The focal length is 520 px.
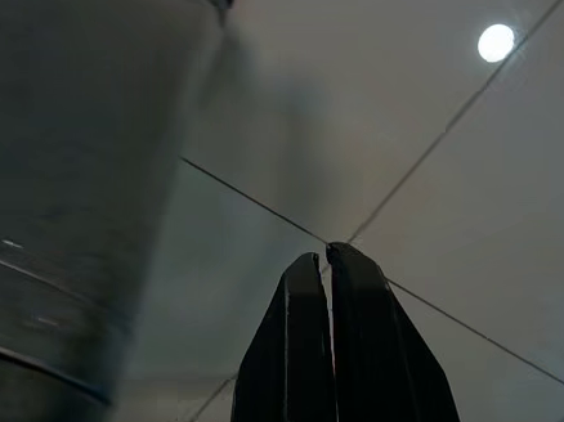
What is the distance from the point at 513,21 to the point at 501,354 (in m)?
0.514

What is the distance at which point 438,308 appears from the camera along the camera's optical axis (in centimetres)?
77.5

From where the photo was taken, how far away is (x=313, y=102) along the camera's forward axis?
2.045 ft

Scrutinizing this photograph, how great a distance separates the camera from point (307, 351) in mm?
78

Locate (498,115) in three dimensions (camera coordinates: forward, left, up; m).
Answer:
(0.654, -0.274, 0.122)

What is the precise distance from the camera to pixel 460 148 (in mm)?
668

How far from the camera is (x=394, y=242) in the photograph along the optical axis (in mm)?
712

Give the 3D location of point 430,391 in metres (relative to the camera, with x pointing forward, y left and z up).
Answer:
(0.072, -0.020, -0.025)

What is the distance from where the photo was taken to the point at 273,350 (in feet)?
0.257

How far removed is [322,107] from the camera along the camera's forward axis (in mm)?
628

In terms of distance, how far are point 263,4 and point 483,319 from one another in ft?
1.849

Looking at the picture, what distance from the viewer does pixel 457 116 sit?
64.9 cm

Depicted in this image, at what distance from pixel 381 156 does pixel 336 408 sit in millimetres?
604

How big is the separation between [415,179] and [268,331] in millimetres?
625

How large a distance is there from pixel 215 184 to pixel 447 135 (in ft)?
0.985

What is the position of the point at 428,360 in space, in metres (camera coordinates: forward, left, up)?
(0.077, -0.021, -0.022)

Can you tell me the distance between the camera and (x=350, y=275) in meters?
0.089
